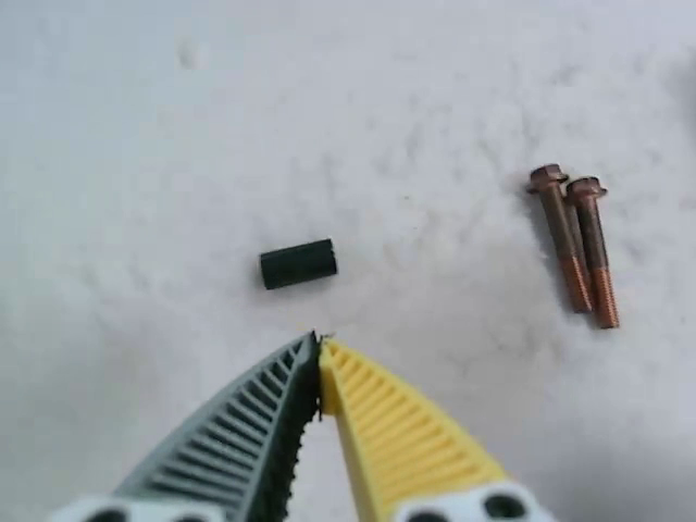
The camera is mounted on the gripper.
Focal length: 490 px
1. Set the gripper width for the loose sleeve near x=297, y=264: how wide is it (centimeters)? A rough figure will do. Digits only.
2
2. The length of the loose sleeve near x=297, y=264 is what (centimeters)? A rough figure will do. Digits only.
4
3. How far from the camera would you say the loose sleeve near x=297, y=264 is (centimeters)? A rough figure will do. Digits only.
25
